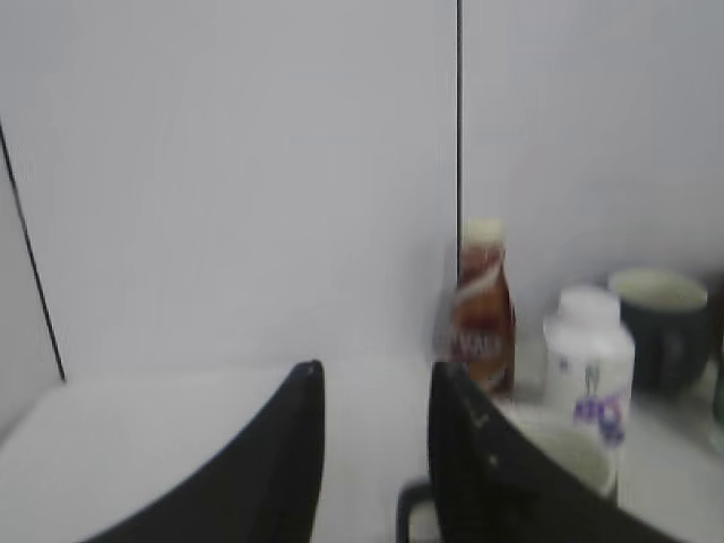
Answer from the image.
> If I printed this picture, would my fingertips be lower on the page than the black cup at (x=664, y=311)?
yes
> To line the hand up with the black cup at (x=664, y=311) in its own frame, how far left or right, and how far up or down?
right: 23.8 cm / down: 13.0 cm
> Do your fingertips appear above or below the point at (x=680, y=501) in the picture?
above
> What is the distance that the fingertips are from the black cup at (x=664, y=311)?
40.8 cm
